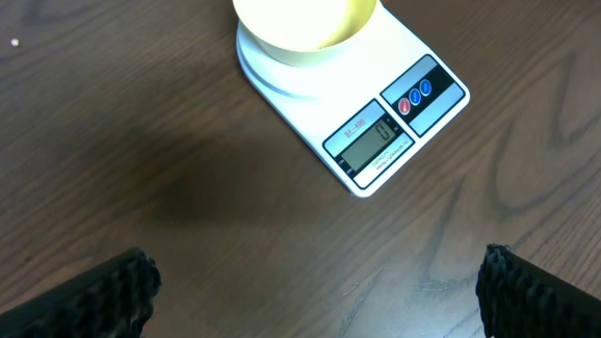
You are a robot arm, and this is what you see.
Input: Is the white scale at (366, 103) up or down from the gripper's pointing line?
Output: Down
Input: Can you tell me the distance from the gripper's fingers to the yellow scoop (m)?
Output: About 0.277 meters
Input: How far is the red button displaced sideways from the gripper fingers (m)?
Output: Right 0.078 meters
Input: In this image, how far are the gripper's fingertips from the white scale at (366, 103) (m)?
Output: About 0.232 meters
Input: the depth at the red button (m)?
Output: About 0.313 meters
